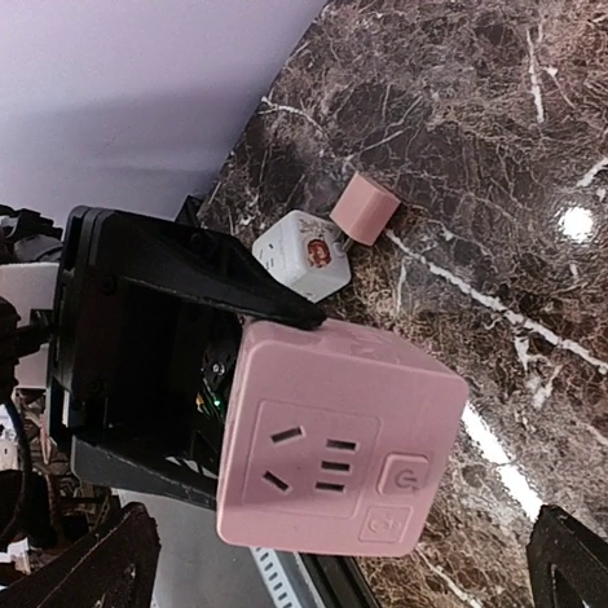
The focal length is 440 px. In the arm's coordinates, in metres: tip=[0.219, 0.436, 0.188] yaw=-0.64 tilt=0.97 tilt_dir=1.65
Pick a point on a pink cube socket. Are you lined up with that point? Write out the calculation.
Pink cube socket: pixel (343, 417)
Where the gripper would land if it went straight down: (415, 515)
Error right in the picture ≈ -0.005 m
Error up in the picture ≈ 0.029 m
Picture right, in the arm's axes = (cos(yaw), sin(yaw)) = (cos(-0.64), sin(-0.64)) = (0.802, -0.597)
Picture up, in the arm's axes = (-sin(yaw), cos(yaw)) = (0.597, 0.802)
Move = error right × picture right + error up × picture up = -0.005 × (0.802, -0.597) + 0.029 × (0.597, 0.802) = (0.013, 0.026) m
New position = tip + move = (0.219, 0.436) + (0.013, 0.026) = (0.232, 0.462) m
Length of the move = √(0.013² + 0.026²) = 0.029 m
Lined up (within 0.02 m)? 0.029 ≥ 0.02, so no
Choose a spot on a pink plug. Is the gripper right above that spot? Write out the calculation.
Pink plug: pixel (365, 207)
Where the gripper would land if it went straight down: (415, 515)
Error right in the picture ≈ -0.124 m
Error up in the picture ≈ 0.176 m
Picture right, in the arm's axes = (cos(yaw), sin(yaw)) = (cos(-0.64), sin(-0.64)) = (0.802, -0.597)
Picture up, in the arm's axes = (-sin(yaw), cos(yaw)) = (0.597, 0.802)
Move = error right × picture right + error up × picture up = -0.124 × (0.802, -0.597) + 0.176 × (0.597, 0.802) = (0.006, 0.215) m
New position = tip + move = (0.219, 0.436) + (0.006, 0.215) = (0.225, 0.651) m
Length of the move = √(0.006² + 0.215²) = 0.215 m
Lined up (within 0.02 m)? 0.215 ≥ 0.02, so no
